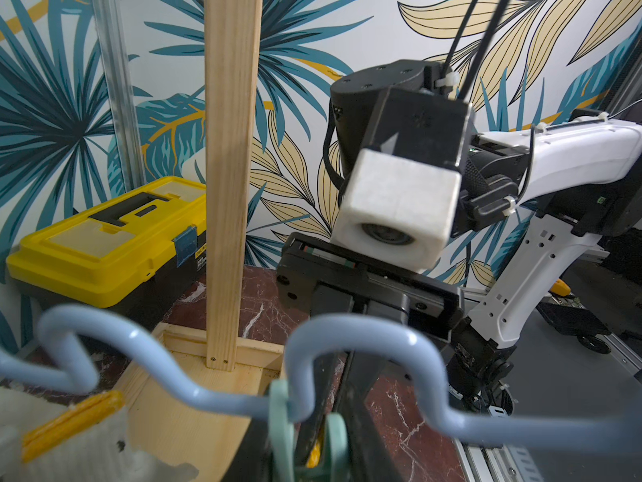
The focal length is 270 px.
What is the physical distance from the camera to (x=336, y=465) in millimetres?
62

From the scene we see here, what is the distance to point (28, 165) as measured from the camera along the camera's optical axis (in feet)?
1.367

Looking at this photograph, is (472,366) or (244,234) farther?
(472,366)

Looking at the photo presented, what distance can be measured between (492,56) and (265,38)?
45.1 cm

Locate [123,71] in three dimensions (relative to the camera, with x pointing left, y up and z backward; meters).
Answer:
(0.416, 0.332, -0.546)

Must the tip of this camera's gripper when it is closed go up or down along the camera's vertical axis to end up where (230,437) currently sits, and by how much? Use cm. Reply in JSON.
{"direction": "down", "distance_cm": 21.3}

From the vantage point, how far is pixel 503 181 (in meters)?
0.229

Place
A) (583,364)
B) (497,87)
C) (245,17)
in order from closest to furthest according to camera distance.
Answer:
1. (245,17)
2. (497,87)
3. (583,364)

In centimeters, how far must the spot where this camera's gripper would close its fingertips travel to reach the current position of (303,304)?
7.0

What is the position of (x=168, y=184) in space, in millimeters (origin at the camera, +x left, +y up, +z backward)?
(351, 122, -603)

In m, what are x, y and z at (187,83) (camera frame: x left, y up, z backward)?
(0.290, 0.318, -0.568)

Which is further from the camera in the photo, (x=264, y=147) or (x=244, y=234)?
(x=264, y=147)

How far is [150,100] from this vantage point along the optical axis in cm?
58.4

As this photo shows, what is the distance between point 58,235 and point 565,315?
1.145 metres

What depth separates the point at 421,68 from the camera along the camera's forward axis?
0.165 m

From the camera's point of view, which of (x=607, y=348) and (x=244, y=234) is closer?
(x=244, y=234)

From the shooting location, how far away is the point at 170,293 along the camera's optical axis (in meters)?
0.513

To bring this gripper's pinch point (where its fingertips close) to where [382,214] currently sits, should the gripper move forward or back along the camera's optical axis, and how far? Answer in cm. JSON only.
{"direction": "back", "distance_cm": 2.0}

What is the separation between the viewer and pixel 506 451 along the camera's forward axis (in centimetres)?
45.6

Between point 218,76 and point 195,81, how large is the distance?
1.321 feet

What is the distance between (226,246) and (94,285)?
200 millimetres

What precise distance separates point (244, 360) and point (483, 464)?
1.355 feet

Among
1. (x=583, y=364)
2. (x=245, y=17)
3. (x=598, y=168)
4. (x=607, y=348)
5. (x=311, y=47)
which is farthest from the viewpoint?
(x=607, y=348)

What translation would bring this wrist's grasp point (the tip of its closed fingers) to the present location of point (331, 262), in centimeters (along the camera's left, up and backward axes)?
(-0.9, 3.9, -4.9)

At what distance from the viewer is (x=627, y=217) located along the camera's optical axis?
1.126 feet

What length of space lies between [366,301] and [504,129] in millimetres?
660

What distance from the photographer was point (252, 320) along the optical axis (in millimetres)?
570
